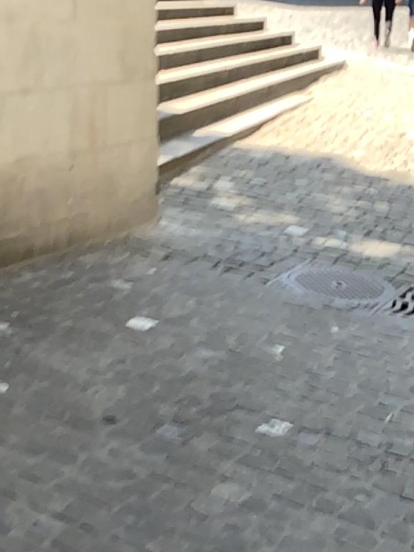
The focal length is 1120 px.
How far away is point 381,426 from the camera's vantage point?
11.5ft

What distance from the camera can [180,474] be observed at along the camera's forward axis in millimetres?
3064

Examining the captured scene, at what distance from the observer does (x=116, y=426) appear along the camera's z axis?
131 inches

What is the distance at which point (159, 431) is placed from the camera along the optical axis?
3.32m

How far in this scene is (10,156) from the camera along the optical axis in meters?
4.74

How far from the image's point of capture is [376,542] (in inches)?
109

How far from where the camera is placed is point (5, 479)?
9.71 ft
